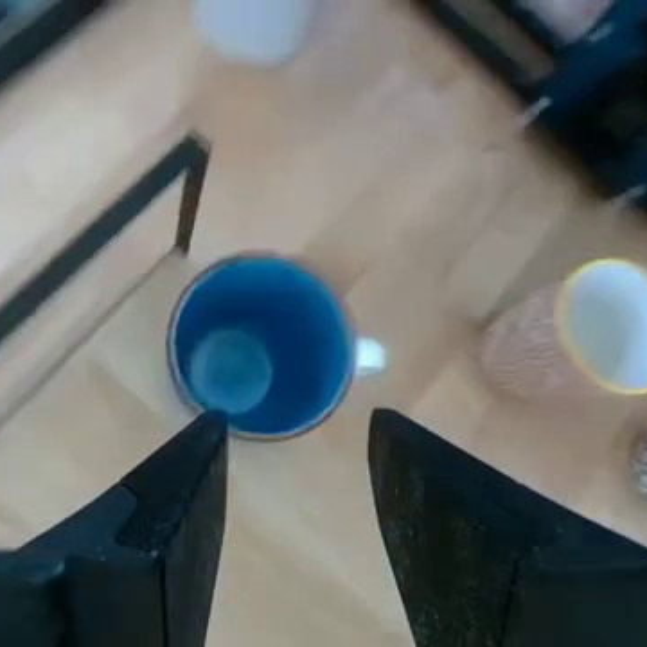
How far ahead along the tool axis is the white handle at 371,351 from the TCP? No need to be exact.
approximately 31 centimeters
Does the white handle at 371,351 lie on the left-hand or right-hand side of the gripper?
right
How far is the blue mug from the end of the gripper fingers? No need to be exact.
approximately 23 centimeters
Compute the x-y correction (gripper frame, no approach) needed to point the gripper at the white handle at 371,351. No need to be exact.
9 centimeters to the right, then 11 centimeters down
